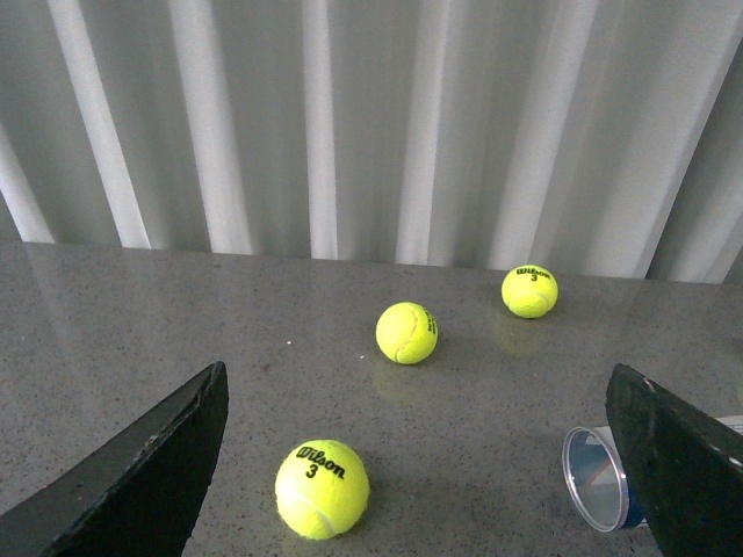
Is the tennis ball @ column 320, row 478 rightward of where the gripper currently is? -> no
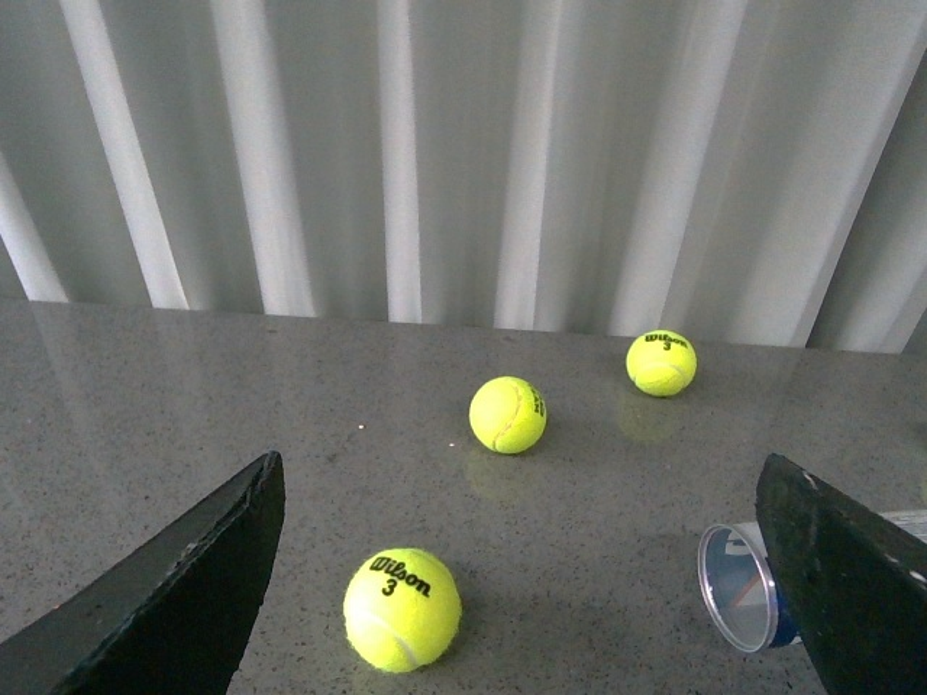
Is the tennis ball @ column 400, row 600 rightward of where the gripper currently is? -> no
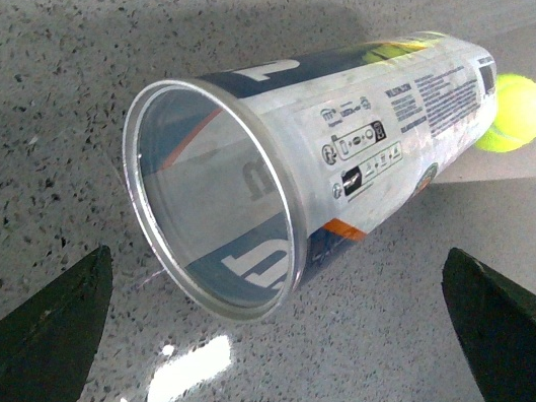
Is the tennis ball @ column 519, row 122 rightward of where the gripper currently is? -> yes
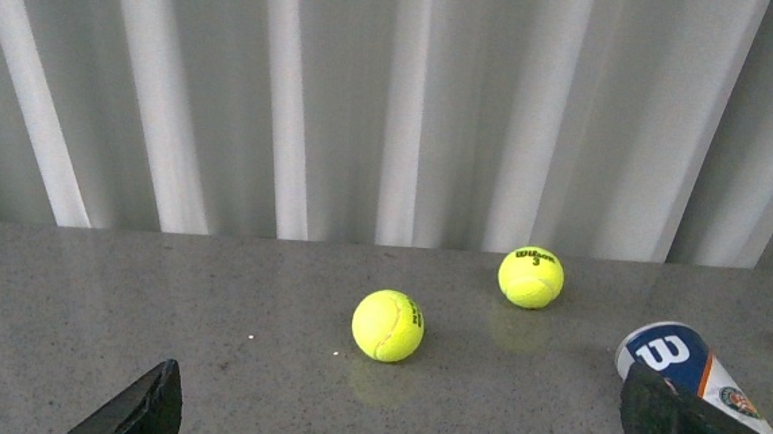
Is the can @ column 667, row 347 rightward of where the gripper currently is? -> yes
